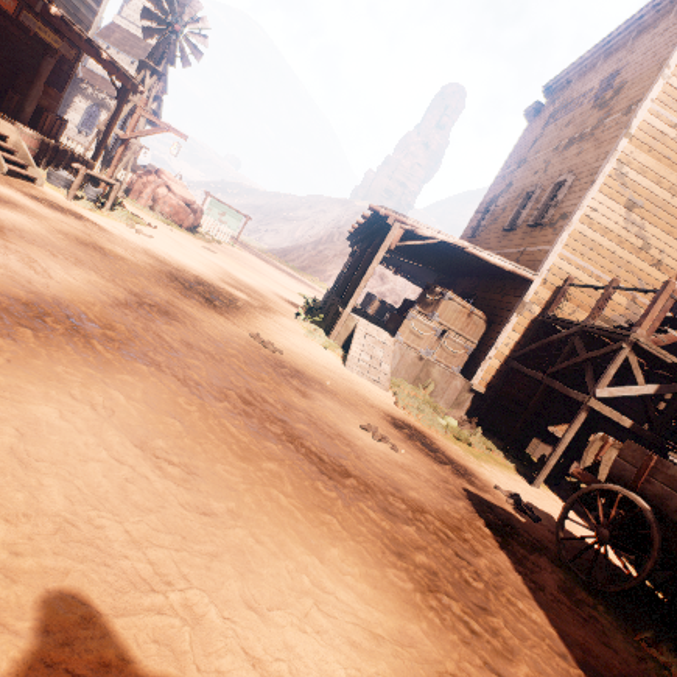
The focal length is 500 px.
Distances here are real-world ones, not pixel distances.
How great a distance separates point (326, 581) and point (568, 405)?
12193mm

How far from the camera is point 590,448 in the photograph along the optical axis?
656 centimetres

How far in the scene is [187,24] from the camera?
1981cm

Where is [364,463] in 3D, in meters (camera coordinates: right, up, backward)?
(0.28, -1.37, -5.45)

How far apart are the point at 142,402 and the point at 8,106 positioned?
13.2m

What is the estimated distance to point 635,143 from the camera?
12.6m

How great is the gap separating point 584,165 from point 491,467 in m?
9.32

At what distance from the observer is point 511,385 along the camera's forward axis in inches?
523

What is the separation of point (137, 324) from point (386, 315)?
18626 millimetres

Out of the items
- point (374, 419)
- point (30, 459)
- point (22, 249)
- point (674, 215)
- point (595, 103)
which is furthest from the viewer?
point (595, 103)

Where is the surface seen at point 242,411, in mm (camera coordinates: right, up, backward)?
(-957, -722, -4855)

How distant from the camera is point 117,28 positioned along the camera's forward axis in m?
35.2

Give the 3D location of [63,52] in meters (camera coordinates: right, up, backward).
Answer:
(-6.88, 7.12, -12.27)

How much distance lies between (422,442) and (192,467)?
5.32 meters

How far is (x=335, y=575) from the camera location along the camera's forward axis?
307 centimetres

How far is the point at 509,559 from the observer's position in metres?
5.04

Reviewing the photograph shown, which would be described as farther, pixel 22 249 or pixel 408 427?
pixel 408 427

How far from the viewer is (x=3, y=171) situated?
10.4 meters

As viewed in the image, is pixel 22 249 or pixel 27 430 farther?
pixel 22 249

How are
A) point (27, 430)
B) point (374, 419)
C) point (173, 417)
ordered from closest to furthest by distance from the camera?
point (27, 430)
point (173, 417)
point (374, 419)

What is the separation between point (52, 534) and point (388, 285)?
55387 mm

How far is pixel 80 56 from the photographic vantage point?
15233 mm
